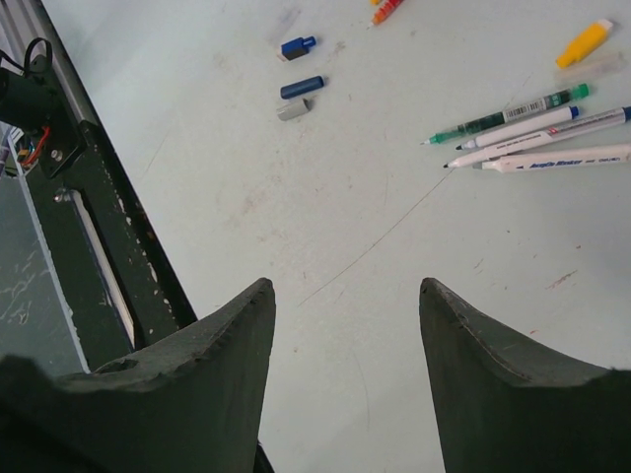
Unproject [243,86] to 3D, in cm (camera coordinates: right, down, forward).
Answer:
(-7.4, -15.6, 44.6)

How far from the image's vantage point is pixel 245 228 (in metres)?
0.408

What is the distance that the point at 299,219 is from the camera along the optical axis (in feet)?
1.254

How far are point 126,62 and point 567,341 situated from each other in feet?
1.856

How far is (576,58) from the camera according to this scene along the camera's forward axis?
29.2 centimetres

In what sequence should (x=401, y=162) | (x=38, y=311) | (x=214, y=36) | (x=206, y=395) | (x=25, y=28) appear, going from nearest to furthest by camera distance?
1. (x=206, y=395)
2. (x=401, y=162)
3. (x=214, y=36)
4. (x=38, y=311)
5. (x=25, y=28)

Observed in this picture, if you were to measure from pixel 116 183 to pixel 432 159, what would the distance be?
14.48 inches

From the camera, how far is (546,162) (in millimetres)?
287

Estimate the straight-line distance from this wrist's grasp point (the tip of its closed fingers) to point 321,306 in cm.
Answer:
21.0

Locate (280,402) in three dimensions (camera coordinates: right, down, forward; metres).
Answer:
(-0.028, 0.138, 0.356)

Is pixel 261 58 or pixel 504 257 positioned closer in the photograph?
pixel 504 257

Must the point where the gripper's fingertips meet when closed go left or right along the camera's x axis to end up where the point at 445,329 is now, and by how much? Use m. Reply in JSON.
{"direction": "right", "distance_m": 0.021}

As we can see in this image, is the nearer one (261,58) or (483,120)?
(483,120)

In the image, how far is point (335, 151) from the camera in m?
0.378

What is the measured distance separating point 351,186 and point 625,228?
20.4 centimetres

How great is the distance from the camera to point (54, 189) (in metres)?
0.551

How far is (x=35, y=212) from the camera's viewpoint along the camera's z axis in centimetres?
56.1

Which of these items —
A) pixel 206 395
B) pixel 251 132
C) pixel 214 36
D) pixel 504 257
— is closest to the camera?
pixel 206 395

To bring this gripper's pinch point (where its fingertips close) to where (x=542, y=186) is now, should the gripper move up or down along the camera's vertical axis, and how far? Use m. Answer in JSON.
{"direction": "up", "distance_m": 0.054}

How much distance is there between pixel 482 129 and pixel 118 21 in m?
0.503

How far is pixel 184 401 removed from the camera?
0.073m

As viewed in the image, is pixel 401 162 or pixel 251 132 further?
pixel 251 132

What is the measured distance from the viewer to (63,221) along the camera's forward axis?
0.530 meters

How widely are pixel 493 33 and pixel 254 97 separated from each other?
0.231 metres

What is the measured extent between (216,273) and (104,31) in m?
0.399

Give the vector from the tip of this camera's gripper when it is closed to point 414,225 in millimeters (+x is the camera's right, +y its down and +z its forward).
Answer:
(68, -27, 183)

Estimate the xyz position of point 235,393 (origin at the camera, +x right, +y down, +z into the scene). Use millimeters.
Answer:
(-19, 37, 101)
